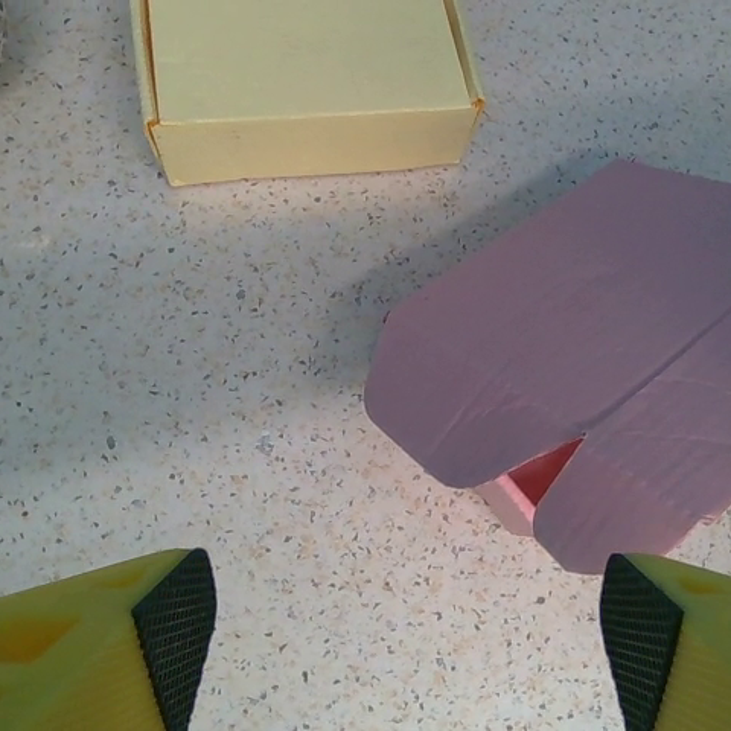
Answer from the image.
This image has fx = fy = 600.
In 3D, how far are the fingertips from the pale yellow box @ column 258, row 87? 236mm
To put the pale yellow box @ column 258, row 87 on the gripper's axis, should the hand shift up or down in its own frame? up
